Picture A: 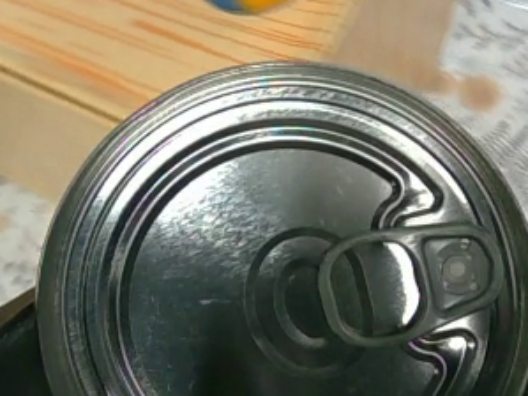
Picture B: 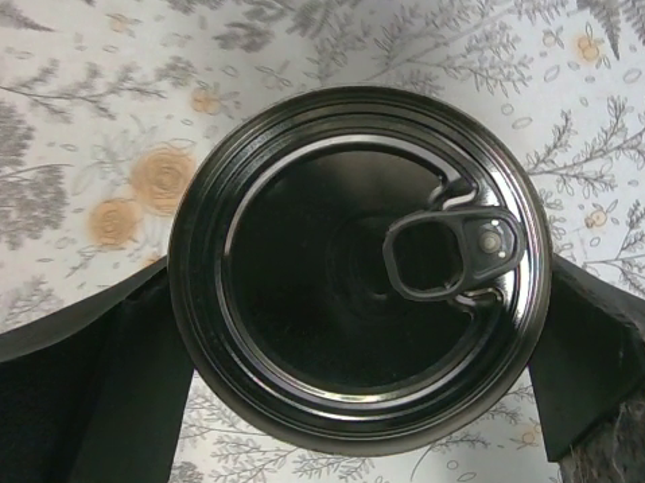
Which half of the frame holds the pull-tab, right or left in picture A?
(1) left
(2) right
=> 2
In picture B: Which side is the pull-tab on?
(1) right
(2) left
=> 1
